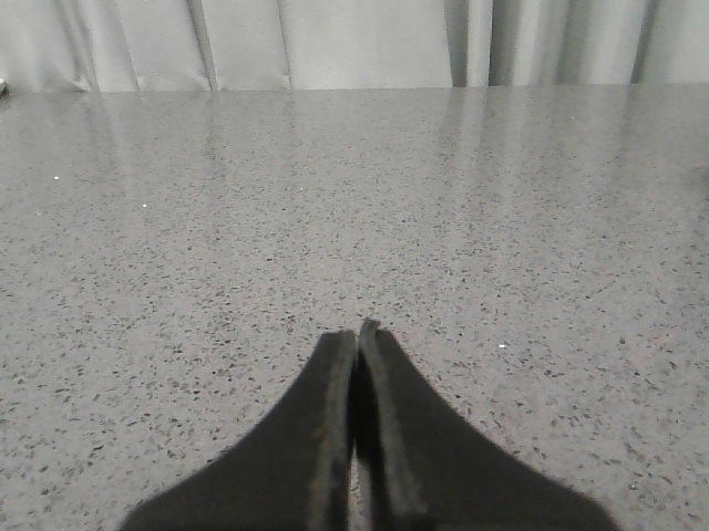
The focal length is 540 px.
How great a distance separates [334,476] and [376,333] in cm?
5.0

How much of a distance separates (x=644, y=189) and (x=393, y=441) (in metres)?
0.356

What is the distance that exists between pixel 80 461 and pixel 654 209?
1.094 feet

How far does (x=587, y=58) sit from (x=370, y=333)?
25.97 inches

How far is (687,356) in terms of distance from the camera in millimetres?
220

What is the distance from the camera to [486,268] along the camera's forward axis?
28.3 centimetres

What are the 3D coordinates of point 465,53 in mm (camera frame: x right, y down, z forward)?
(132, -224, 652)

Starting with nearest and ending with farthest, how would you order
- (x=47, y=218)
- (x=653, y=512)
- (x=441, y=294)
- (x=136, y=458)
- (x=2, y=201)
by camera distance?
(x=653, y=512)
(x=136, y=458)
(x=441, y=294)
(x=47, y=218)
(x=2, y=201)

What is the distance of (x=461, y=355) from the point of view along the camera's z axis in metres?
0.222

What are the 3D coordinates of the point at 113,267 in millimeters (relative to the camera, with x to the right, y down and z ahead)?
(-129, 14, 290)

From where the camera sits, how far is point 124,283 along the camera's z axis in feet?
0.904

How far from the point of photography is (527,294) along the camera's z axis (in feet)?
0.855

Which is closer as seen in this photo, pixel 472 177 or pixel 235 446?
pixel 235 446

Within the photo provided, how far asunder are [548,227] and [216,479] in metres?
0.292

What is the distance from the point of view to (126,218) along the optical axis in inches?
13.51

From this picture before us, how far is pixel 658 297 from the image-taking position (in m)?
0.257

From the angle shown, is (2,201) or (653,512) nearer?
(653,512)

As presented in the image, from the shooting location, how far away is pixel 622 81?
66.5cm

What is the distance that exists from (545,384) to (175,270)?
0.188 meters

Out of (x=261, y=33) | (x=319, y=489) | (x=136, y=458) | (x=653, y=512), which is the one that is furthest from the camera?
(x=261, y=33)

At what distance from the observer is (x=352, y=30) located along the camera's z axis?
629 mm

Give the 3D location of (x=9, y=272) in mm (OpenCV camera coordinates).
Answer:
(-181, 17, 286)

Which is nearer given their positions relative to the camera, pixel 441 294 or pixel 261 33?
pixel 441 294
